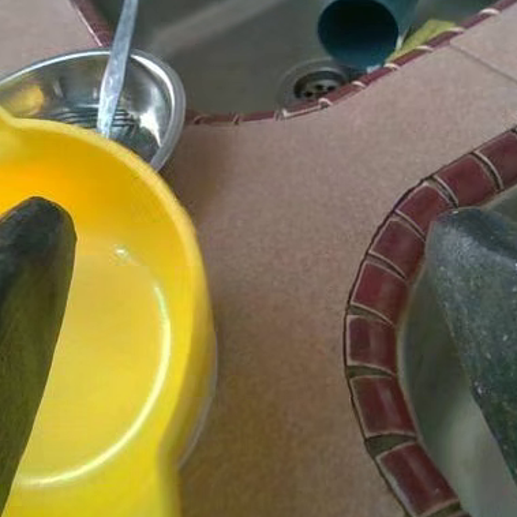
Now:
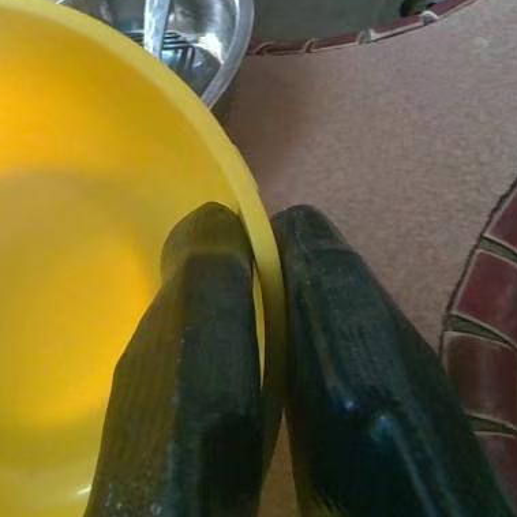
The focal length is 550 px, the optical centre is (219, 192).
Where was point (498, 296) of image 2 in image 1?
[379, 292]
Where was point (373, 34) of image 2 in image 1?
[285, 113]
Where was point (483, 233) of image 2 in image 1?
[368, 251]
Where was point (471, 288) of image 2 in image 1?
[361, 287]
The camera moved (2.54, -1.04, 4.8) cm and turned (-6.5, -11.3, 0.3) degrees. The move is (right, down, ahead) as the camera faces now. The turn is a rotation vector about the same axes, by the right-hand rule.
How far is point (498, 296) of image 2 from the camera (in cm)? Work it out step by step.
In image 1: (379, 292)
Lens distortion: small
Without the rotation = (379, 292) rotated by (6.5, 11.3, -0.3) degrees = (503, 233)
Shift in y = 233 − 296 = -63 px
Pixels from centre = 233 − 192 = 41 px
Depth = (focal length × move down − pixels from centre × move ahead) / shift = (550 × (-1.04) − 41 × 4.8) / (-63) = (-572 − 196.8) / (-63) = -768.8 / (-63) = 12.2 cm
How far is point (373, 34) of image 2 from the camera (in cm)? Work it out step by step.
In image 1: (285, 113)
Lens distortion: small
Without the rotation = (285, 113) rotated by (6.5, 11.3, -0.3) degrees = (402, 42)
Shift in x = 402 − 373 = 29 px
Pixels from centre = 402 − 219 = 183 px
Depth = (focal length × move right − pixels from centre × move ahead) / shift = (550 × 2.54 − 183 × 4.8) / 29 = (1397 − 878.4) / 29 = 518.6 / 29 = 17.9 cm
